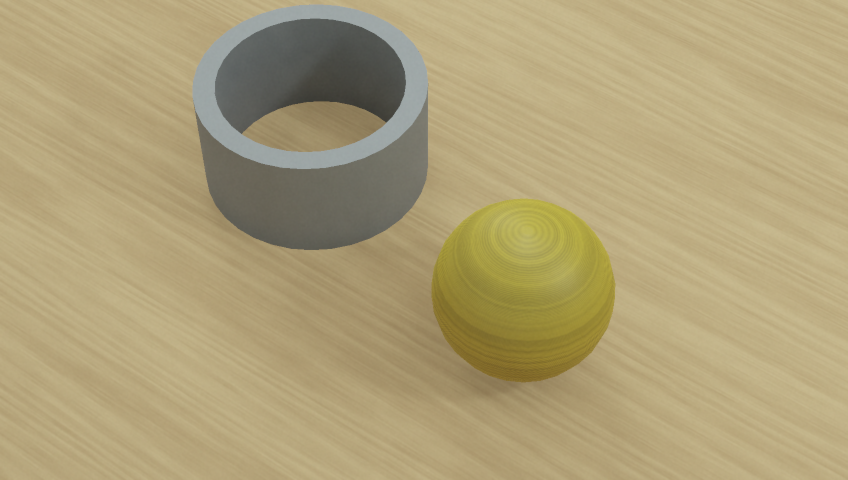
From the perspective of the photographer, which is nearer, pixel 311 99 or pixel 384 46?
pixel 384 46

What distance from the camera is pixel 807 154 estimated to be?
2.046 ft

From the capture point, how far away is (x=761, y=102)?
0.644 meters

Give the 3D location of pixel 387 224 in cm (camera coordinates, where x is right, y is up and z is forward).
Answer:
(-1.5, 0.6, 59.5)

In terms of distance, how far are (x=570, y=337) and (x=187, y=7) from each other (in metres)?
0.277

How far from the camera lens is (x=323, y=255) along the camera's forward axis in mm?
588

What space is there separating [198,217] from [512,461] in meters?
0.170

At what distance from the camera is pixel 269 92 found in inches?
24.84

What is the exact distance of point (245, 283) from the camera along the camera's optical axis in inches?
22.80

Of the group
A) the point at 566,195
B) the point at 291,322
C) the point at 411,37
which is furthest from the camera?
the point at 411,37

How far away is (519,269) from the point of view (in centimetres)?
50.2

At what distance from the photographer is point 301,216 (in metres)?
0.574

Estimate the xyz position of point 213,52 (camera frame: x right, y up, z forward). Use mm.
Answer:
(-85, 76, 594)

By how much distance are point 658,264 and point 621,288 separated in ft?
0.065

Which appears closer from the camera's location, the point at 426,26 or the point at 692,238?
the point at 692,238

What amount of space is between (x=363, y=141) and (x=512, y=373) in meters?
0.110

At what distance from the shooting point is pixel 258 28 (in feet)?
1.980
